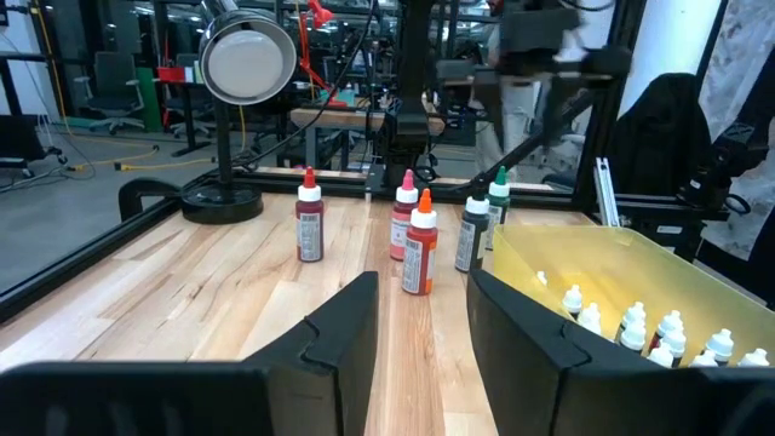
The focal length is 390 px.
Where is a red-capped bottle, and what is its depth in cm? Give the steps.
Pixel: (310, 204)
Edge pixels: (310, 167), (310, 262)
Size in the image = 262 - 167 = 95 px
True size ~ 12.0 cm
Depth = focal length * true size / size in the image = 390 * 12.0 / 95 = 49.3 cm
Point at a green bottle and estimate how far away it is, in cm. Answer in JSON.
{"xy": [499, 199], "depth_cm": 54.8}
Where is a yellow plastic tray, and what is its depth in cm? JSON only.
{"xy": [625, 271], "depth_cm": 49.8}
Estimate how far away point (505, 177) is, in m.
0.560
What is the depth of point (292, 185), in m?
0.768
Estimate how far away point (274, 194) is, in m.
0.751
